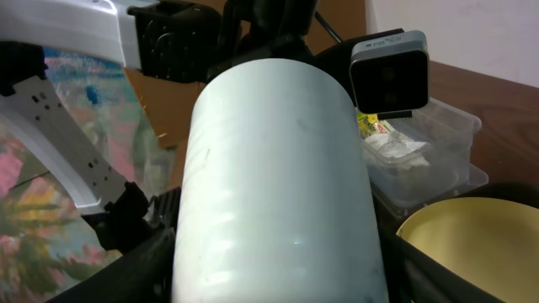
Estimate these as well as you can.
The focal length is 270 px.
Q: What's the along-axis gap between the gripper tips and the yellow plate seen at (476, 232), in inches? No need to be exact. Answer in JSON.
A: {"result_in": 7}
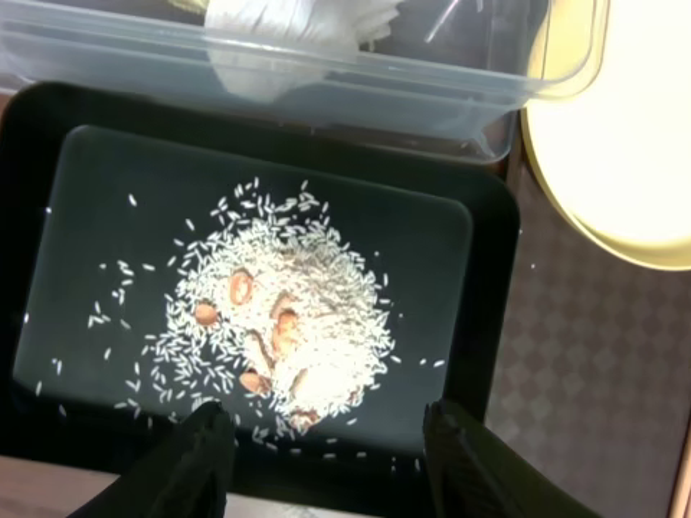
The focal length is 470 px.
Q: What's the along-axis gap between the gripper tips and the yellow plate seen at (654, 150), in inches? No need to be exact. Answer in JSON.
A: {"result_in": 9}
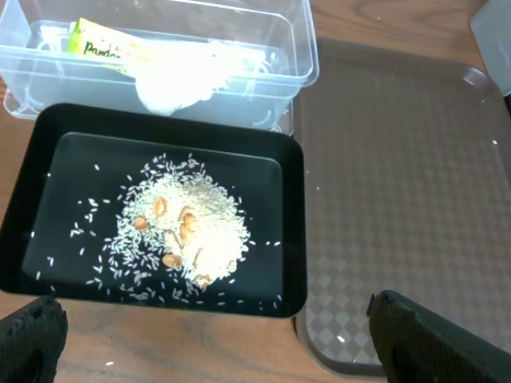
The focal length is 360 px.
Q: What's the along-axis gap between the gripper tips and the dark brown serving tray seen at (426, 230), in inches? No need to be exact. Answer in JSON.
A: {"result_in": 10}
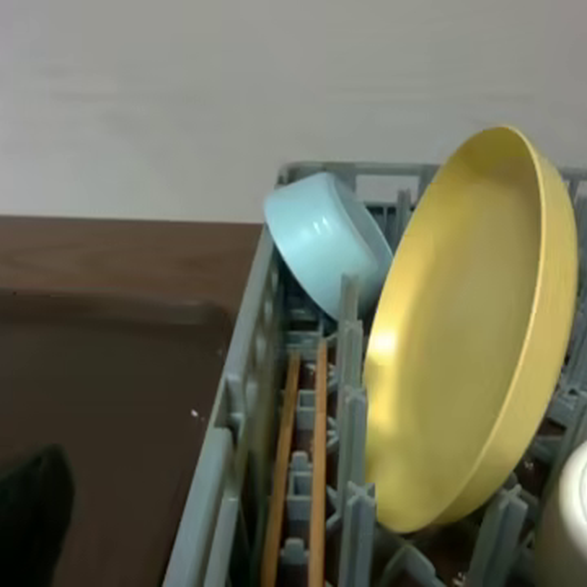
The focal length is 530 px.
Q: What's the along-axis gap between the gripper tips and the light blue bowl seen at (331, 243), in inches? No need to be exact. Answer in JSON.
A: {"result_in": 10}
